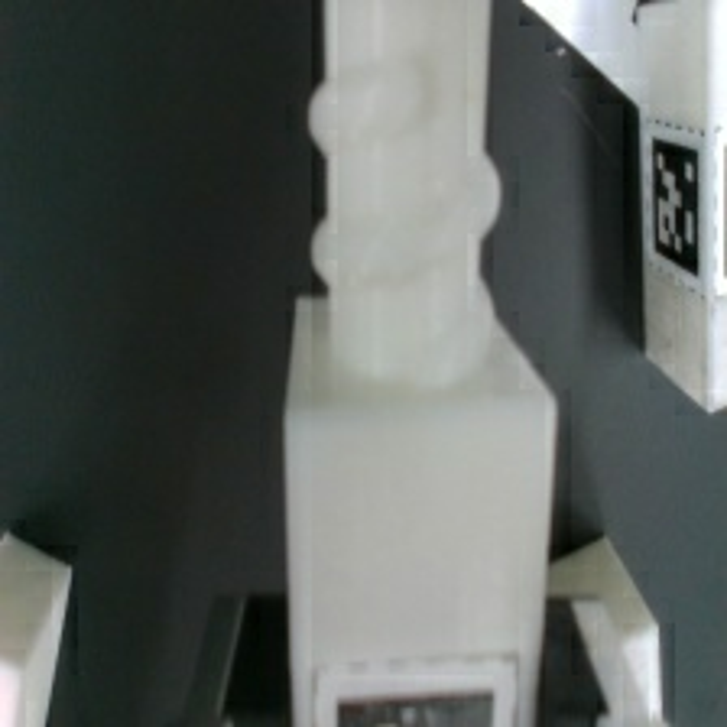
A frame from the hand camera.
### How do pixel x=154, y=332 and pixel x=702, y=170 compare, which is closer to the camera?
pixel x=702, y=170

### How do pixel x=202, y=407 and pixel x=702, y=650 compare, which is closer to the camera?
pixel x=202, y=407

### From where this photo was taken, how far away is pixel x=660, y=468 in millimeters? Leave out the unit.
181

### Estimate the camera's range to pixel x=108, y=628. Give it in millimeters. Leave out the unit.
172

